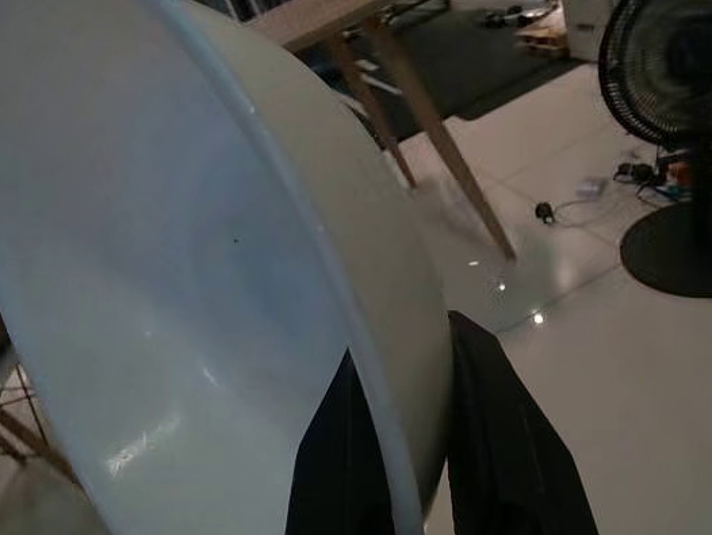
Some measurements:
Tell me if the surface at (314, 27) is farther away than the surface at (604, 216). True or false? False.
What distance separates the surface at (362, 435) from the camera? 7.0 cm.
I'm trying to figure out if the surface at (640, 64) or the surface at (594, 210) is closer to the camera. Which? The surface at (640, 64).
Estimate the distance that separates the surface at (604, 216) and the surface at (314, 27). 82.3 cm.
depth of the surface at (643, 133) 96.1 cm.
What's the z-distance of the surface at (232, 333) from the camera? 16.1 cm.
